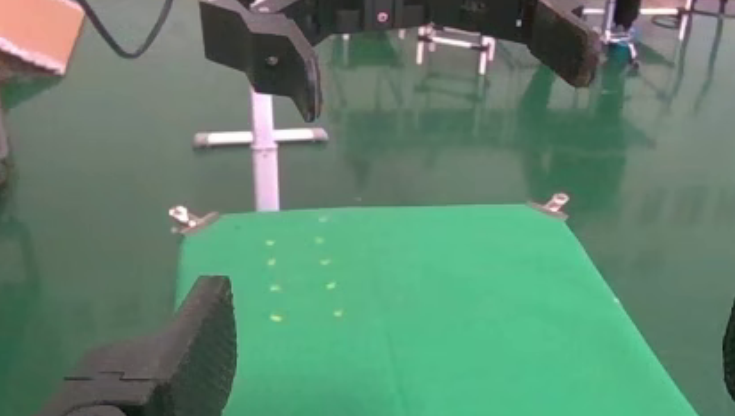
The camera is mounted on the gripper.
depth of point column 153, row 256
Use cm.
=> 201.7 cm
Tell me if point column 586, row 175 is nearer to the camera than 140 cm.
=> no
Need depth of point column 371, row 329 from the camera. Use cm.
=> 100.2 cm
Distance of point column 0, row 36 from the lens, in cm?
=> 294.5 cm
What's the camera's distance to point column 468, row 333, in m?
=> 0.981 m
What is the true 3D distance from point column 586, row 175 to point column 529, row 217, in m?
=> 1.443 m
